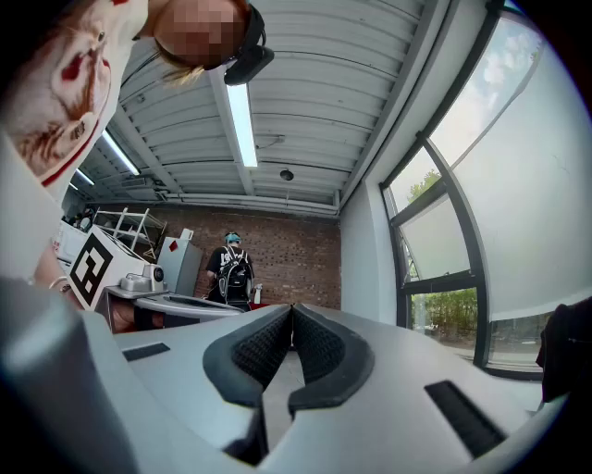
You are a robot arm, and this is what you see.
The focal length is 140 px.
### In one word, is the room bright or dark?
Bright

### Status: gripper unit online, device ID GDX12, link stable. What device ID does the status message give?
The device ID is GDX12.

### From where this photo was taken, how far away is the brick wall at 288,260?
Approximately 2.4 m.

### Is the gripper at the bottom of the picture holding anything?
No, there doesn't appear to be anything held between its jaws.

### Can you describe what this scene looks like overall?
This is a wide fisheye view of an indoor room with a pale ribbed ceiling, strip lights and large dark-framed windows on the right. One person leans in close at the upper left wearing a headset, and another stands farther back in dark clothing with a backpack. A pair of black-padded gripper jaws fills the lower part of the view.

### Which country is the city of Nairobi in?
Nairobi is in Kenya.

